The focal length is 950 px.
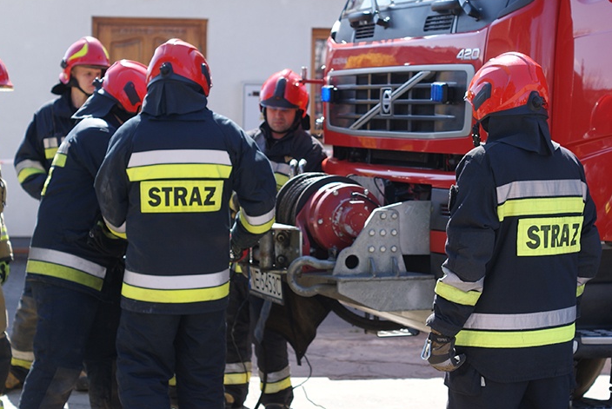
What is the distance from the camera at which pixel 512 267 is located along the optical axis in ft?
11.8

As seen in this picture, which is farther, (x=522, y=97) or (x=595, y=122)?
(x=595, y=122)

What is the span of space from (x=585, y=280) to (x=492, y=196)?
2.37 feet

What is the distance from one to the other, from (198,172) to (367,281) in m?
0.96

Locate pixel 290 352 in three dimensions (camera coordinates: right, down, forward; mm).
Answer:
(-122, 1185, 7573)

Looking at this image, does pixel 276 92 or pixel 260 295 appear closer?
pixel 260 295

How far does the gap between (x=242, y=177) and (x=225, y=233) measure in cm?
27

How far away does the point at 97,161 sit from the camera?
4.52 m

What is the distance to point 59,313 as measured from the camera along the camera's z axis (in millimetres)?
4468

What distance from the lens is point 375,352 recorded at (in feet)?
24.6

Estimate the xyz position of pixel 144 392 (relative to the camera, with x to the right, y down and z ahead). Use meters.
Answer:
(-0.70, 0.82, 4.12)

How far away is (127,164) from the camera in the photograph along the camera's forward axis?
162 inches

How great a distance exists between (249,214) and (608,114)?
5.72 feet

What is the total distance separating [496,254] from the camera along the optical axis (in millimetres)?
3625

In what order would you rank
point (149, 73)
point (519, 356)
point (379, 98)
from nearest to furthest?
point (519, 356) < point (149, 73) < point (379, 98)

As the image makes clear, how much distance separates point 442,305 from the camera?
11.9ft

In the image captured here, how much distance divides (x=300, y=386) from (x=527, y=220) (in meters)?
3.18

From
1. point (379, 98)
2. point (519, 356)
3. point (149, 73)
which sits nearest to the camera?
point (519, 356)

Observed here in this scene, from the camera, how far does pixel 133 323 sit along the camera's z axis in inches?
164

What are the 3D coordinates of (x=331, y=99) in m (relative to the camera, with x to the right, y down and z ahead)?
(0.15, -0.63, 5.67)

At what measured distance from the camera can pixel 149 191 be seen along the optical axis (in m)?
4.11

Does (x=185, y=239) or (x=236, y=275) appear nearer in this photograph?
(x=185, y=239)

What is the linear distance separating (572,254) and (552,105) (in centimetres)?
104
